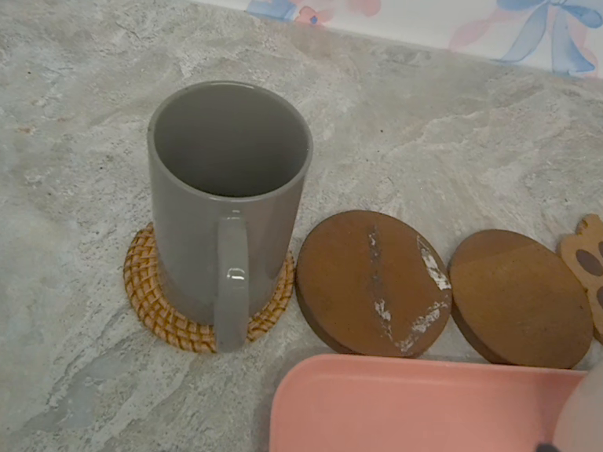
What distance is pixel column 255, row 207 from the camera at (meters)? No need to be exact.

0.25 meters.

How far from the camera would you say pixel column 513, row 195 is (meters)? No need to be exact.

0.45 meters.

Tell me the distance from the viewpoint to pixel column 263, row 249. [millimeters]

281 millimeters.

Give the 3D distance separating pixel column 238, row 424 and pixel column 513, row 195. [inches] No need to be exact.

11 inches.

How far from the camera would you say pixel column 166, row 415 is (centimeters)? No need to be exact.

31 centimeters.

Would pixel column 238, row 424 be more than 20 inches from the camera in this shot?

Nope.

